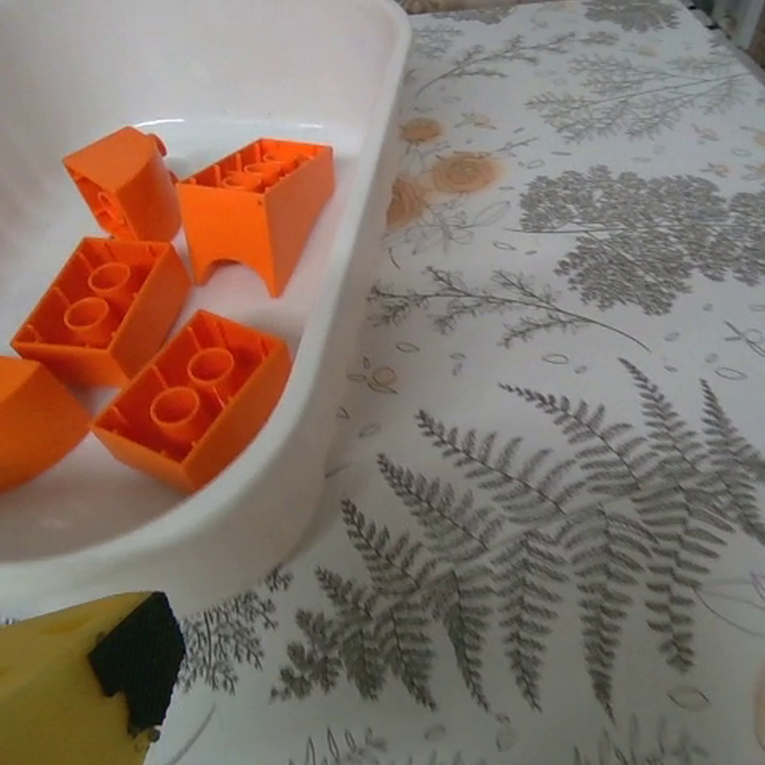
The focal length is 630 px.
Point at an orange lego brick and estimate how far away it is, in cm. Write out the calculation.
Pixel: (205, 396)
Edges: (137, 467), (264, 334)
Apparent size = √((264 - 137)² + (467 - 334)²) = 184 px
Physical size ≈ 5.1 cm
Depth = focal length · physical size / apparent size = 630 · 5.1 / 184 = 17.5 cm
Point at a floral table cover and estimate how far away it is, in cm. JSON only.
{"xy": [666, 385], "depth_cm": 21.0}
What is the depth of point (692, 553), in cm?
17.5
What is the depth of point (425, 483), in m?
0.187
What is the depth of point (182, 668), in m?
0.156
